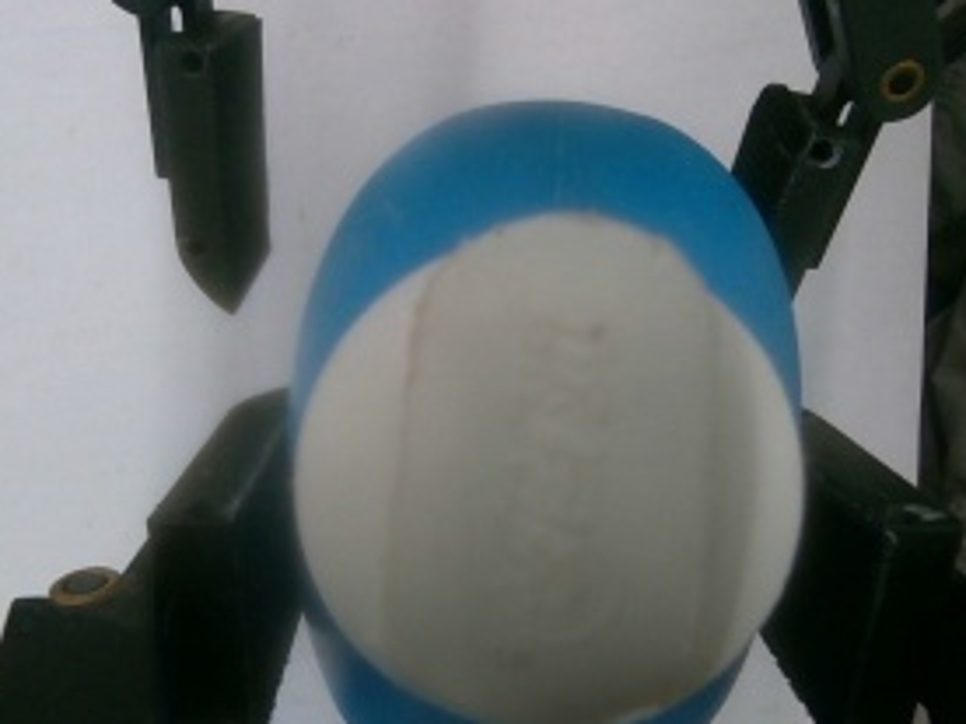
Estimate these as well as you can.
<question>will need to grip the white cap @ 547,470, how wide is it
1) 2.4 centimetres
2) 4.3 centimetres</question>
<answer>2</answer>
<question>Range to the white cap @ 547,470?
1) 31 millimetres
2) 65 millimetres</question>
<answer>2</answer>
